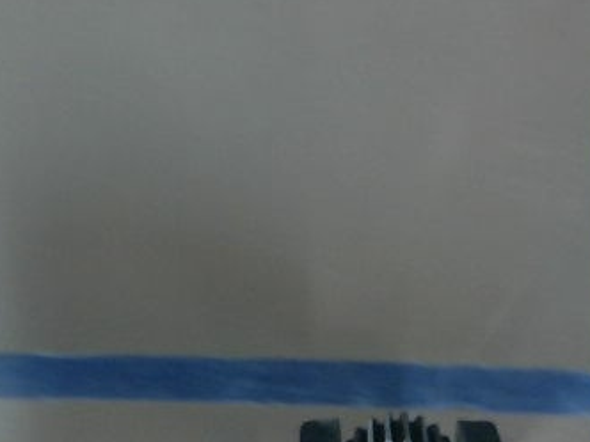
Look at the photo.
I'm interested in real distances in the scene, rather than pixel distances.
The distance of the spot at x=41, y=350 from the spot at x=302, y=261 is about 5.9cm.
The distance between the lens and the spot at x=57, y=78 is 16.2cm.
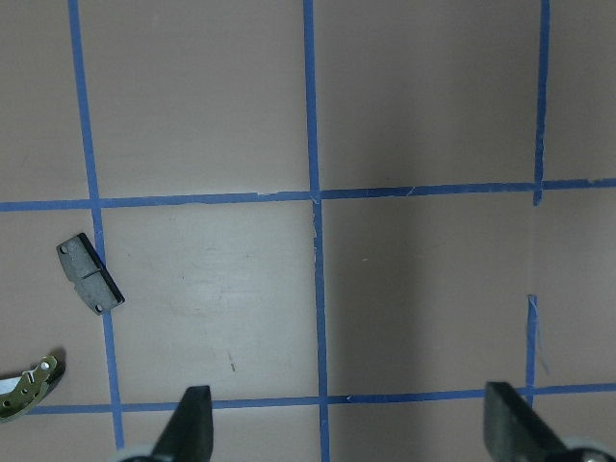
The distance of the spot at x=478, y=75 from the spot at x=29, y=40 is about 46.8cm.
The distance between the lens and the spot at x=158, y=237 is 49.0cm.
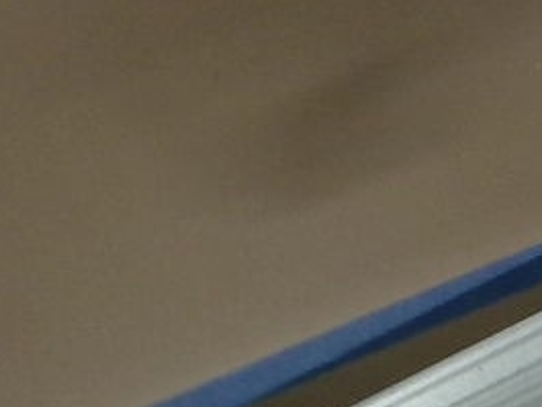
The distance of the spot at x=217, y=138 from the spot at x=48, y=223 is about 4.8cm.
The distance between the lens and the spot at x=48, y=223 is 24.3cm.
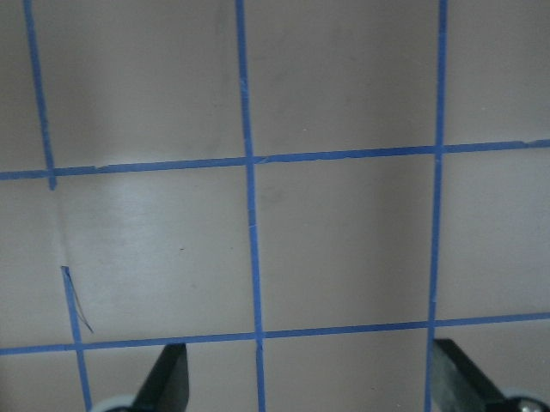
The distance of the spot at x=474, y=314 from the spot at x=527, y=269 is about 9.3cm.
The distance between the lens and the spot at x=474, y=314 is 54.9cm.
